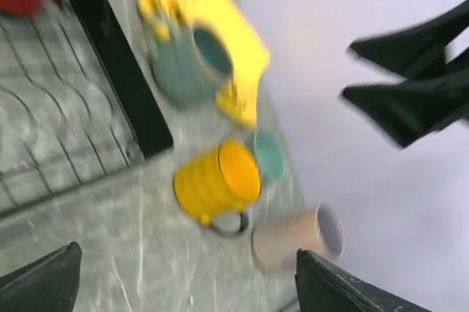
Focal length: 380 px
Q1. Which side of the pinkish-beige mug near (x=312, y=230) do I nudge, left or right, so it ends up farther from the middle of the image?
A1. left

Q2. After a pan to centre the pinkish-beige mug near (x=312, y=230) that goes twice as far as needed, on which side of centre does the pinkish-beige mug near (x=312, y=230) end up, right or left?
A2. left

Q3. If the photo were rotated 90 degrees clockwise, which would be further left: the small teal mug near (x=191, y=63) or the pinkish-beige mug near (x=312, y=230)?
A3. the pinkish-beige mug

